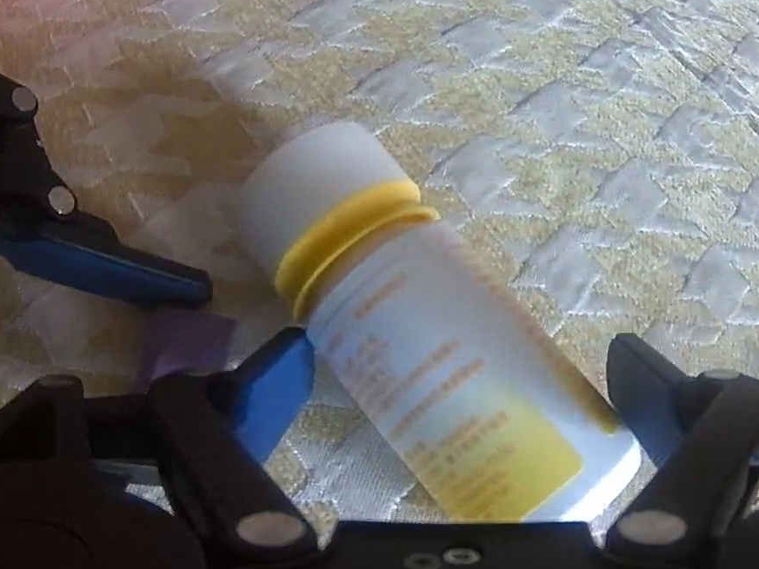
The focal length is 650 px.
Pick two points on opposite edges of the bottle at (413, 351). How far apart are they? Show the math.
True size ≈ 3.8 cm
Endpoints: (356, 401), (497, 279)
Size in the image = √((497 − 356)² + (401 − 279)²) = 186 px
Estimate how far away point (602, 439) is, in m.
0.116
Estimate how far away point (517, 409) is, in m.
0.115
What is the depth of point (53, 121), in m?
0.187
